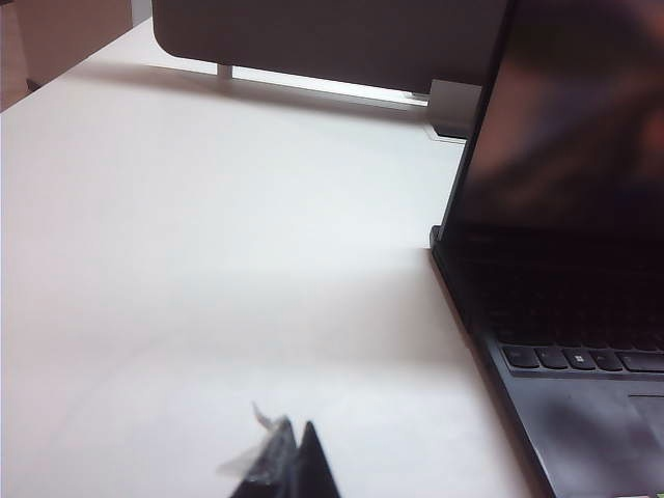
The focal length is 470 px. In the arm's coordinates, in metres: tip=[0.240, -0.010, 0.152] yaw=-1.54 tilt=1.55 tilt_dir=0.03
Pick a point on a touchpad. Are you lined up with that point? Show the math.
Touchpad: at (648, 405)
Where the gripper would land if lowered vertically: below the image
Offset right in the image ≈ 0.203 m
Offset up in the image ≈ 0.131 m
Image right, in the arm's axes = (cos(yaw), sin(yaw)) = (cos(-1.54), sin(-1.54)) = (0.031, -1.000)
Image up, in the arm's axes = (-sin(yaw), cos(yaw)) = (1.000, 0.031)
Move = offset right × image right + offset up × image up = 0.203 × (0.031, -1.000) + 0.131 × (1.000, 0.031) = (0.137, -0.199) m
Target = tip + move = (0.240, -0.010) + (0.137, -0.199) = (0.377, -0.209) m
Length of the move = √(0.137² + (-0.199)²) = 0.242 m
Lined up (within 0.02 m)? 0.242 ≥ 0.02, so no
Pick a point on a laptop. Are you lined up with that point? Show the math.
Laptop: at (547, 243)
Where the gripper would land if lowered vertically: below the image
Offset right in the image ≈ 0.194 m
Offset up in the image ≈ 0.287 m
Image right, in the arm's axes = (cos(yaw), sin(yaw)) = (cos(-1.54), sin(-1.54)) = (0.031, -1.000)
Image up, in the arm's axes = (-sin(yaw), cos(yaw)) = (1.000, 0.031)
Move = offset right × image right + offset up × image up = 0.194 × (0.031, -1.000) + 0.287 × (1.000, 0.031) = (0.293, -0.185) m
Target = tip + move = (0.240, -0.010) + (0.293, -0.185) = (0.533, -0.195) m
Length of the move = √(0.293² + (-0.185)²) = 0.347 m
Lined up (within 0.02 m)? 0.347 ≥ 0.02, so no
